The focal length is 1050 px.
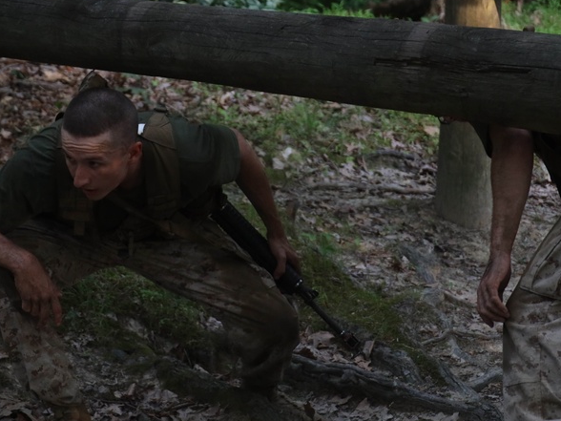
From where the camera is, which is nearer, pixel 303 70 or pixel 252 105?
pixel 303 70

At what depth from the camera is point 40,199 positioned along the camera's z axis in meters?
3.88

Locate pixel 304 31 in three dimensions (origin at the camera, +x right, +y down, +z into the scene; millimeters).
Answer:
(83, -611, 3574)

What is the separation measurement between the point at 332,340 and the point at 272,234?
1151 millimetres

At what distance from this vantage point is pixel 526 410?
316cm

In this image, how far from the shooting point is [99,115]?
11.9 feet

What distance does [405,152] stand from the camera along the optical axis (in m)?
8.33

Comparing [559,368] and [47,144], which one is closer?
[559,368]

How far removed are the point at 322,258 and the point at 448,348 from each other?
37.0 inches

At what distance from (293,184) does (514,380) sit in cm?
418

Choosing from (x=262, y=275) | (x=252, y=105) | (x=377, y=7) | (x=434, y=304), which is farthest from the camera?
(x=377, y=7)

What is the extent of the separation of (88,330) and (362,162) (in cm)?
339

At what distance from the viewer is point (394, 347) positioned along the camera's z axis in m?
5.16

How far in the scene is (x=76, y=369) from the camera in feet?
16.0

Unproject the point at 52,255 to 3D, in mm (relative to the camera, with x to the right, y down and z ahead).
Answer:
(-892, 175, 4148)

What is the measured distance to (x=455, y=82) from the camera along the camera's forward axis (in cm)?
320

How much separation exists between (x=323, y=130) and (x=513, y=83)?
511 centimetres

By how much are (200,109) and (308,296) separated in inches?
150

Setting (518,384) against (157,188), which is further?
(157,188)

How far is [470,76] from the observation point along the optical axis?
3164mm

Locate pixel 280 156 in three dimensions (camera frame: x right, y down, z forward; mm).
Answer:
(-3, -394, 7579)

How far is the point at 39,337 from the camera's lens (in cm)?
400

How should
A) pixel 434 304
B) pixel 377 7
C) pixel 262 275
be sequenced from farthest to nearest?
pixel 377 7
pixel 434 304
pixel 262 275
